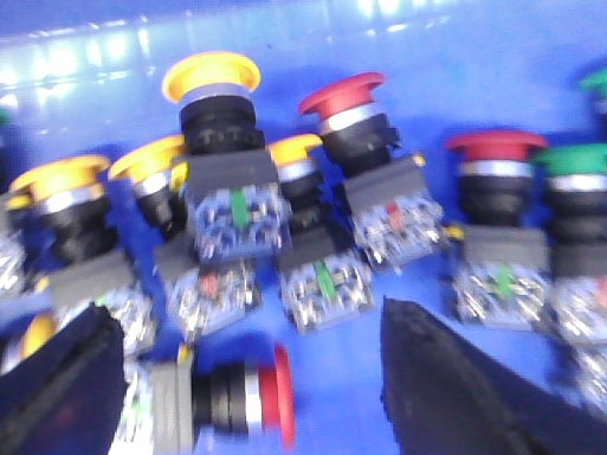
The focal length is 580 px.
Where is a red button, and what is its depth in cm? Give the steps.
Pixel: (344, 94)
Edges: (301, 112), (385, 80)
Span in pixels = √((385 − 301)² + (112 − 80)²) = 90 px
Real span ≈ 3.6 cm
Distance = focal length × real span / span in pixels = 580 × 3.6 / 90 = 23.2 cm
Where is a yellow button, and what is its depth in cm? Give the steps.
Pixel: (205, 69)
Edges: (163, 82), (257, 67)
Span in pixels = √((257 − 163)² + (82 − 67)²) = 95 px
Real span ≈ 3.6 cm
Distance = focal length × real span / span in pixels = 580 × 3.6 / 95 = 22.0 cm
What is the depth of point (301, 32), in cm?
26.6
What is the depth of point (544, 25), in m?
0.267
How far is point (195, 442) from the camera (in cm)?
22.4
